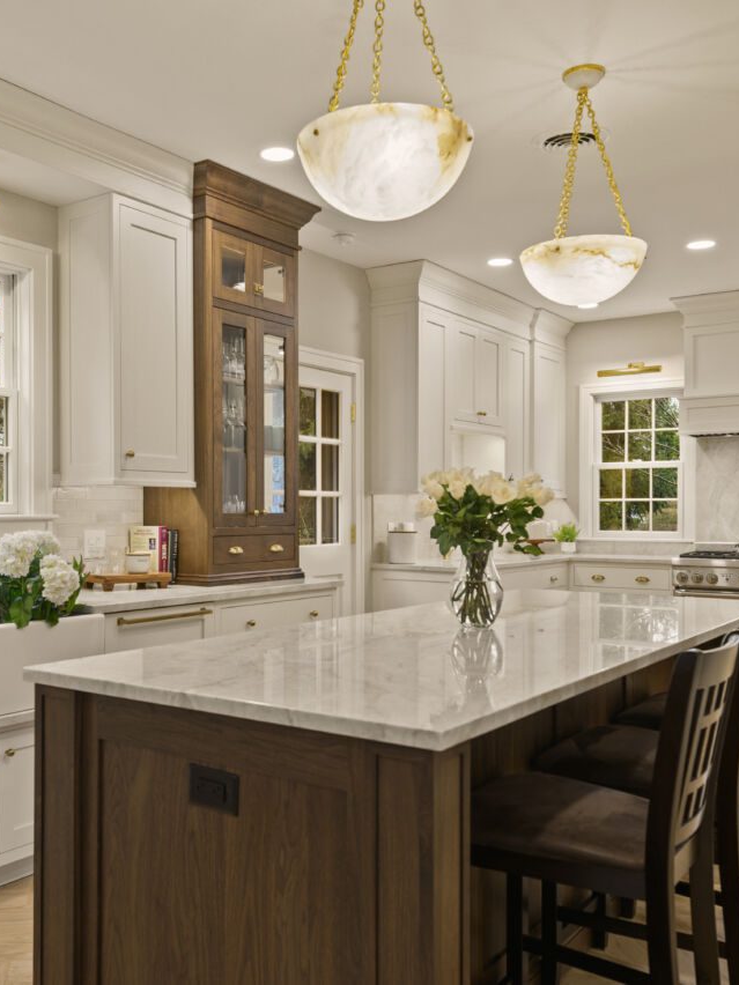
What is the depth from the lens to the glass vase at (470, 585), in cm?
262.9
